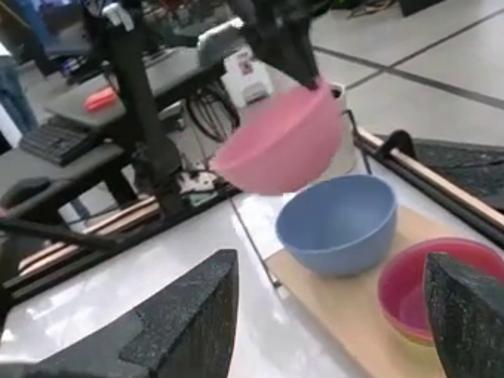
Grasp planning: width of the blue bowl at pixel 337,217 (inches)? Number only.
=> 5.6
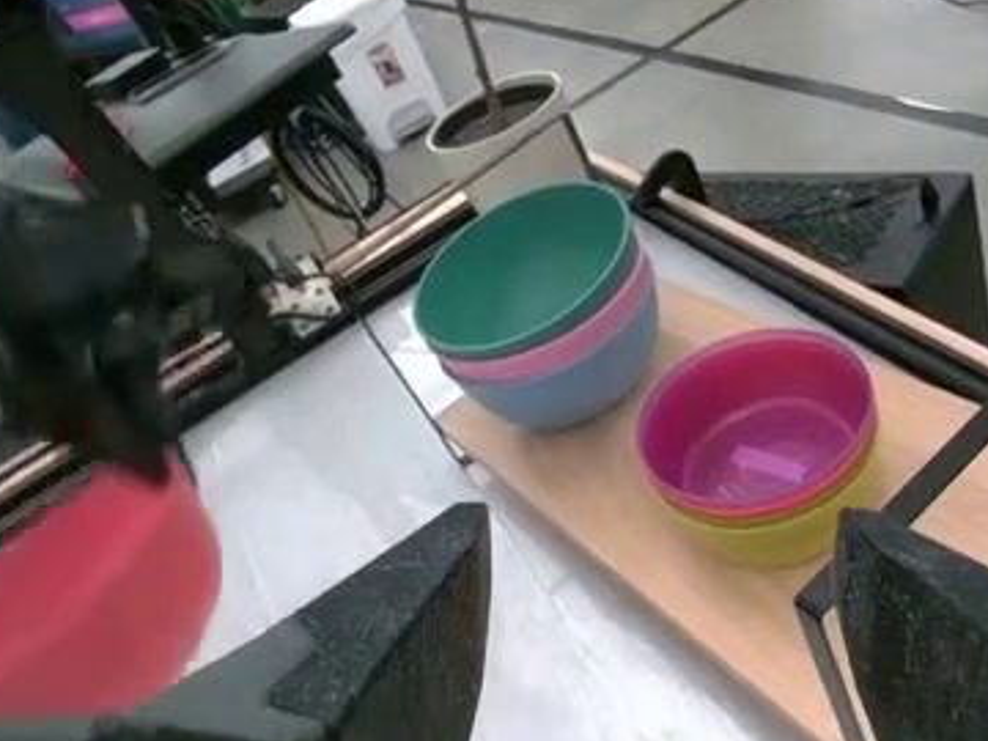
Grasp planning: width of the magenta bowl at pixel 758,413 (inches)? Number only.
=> 4.6
